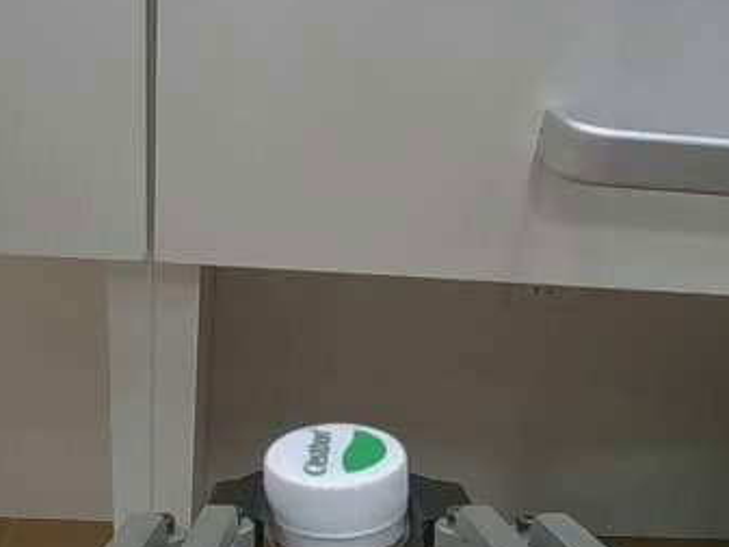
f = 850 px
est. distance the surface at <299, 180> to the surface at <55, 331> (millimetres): 592
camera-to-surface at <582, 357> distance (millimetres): 903
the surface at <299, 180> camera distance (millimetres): 302
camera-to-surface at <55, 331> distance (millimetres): 815
